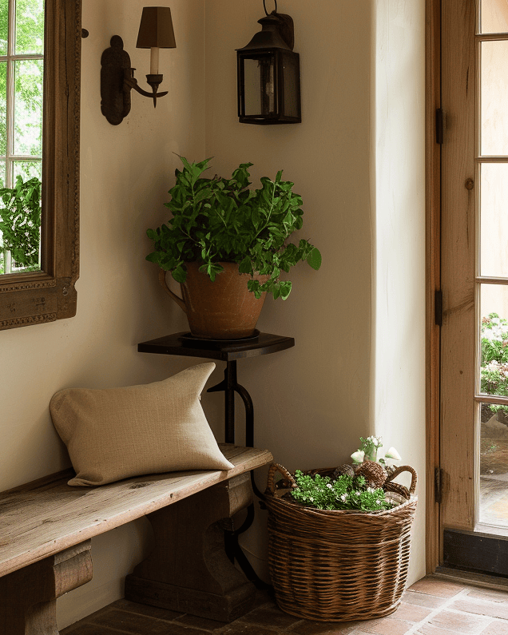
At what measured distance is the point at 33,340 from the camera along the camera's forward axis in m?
2.88

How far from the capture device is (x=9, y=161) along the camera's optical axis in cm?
267

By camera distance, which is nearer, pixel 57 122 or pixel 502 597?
pixel 57 122

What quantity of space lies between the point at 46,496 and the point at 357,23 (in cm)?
181

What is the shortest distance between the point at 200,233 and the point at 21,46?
2.59 feet

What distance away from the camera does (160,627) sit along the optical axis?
313 cm

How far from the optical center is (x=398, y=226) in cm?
334

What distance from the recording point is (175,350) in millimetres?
3186

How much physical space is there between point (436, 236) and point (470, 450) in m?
0.79

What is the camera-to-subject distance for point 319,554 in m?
3.05

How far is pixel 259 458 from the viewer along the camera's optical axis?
319 cm

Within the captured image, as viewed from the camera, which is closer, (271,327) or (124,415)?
(124,415)

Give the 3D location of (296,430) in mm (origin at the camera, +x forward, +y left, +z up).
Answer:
(3426, -151, -397)

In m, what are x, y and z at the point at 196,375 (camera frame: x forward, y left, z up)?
(3.09, 0.19, -0.19)

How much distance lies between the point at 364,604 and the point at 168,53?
1966 millimetres

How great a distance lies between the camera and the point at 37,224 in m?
2.81

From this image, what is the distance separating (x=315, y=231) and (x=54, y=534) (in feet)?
4.68

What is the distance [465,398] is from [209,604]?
1.16 meters

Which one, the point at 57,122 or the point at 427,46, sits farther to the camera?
the point at 427,46

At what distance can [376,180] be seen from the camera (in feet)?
10.5

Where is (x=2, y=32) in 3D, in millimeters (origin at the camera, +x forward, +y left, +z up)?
(2618, 696, 789)
